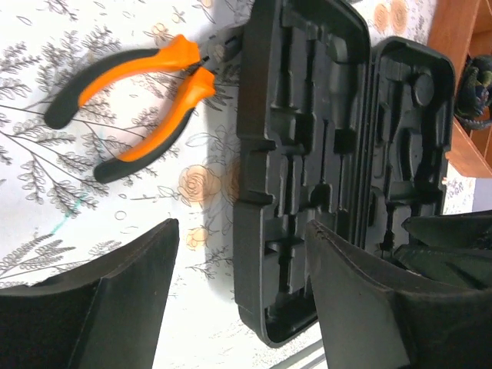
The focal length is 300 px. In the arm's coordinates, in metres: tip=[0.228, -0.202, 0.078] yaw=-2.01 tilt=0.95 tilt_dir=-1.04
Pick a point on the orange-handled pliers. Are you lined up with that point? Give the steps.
Orange-handled pliers: at (183, 53)
Going straight down, the gripper lands at: (178, 204)
Offset right in the image ≈ -0.004 m
Offset up in the image ≈ 0.093 m
Image right, in the arm's axes = (cos(yaw), sin(yaw)) = (cos(-2.01), sin(-2.01)) = (-0.425, -0.905)
Image up, in the arm's axes = (-sin(yaw), cos(yaw)) = (0.905, -0.425)
Move = offset right × image right + offset up × image up = -0.004 × (-0.425, -0.905) + 0.093 × (0.905, -0.425) = (0.086, -0.036) m
Target = tip + move = (0.228, -0.202) + (0.086, -0.036) = (0.314, -0.238) m
Distance to move = √(0.086² + (-0.036)²) = 0.093 m
Lined up (within 0.02 m)? 0.093 ≥ 0.02, so no
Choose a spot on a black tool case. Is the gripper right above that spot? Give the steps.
Black tool case: at (344, 122)
Going straight down, the gripper lands at: (178, 204)
Offset right in the image ≈ 0.151 m
Offset up in the image ≈ 0.061 m
Image right, in the arm's axes = (cos(yaw), sin(yaw)) = (cos(-2.01), sin(-2.01)) = (-0.425, -0.905)
Image up, in the arm's axes = (-sin(yaw), cos(yaw)) = (0.905, -0.425)
Move = offset right × image right + offset up × image up = 0.151 × (-0.425, -0.905) + 0.061 × (0.905, -0.425) = (-0.009, -0.163) m
Target = tip + move = (0.228, -0.202) + (-0.009, -0.163) = (0.219, -0.365) m
Distance to move = √((-0.009)² + (-0.163)²) = 0.163 m
Lined up (within 0.02 m)? 0.163 ≥ 0.02, so no
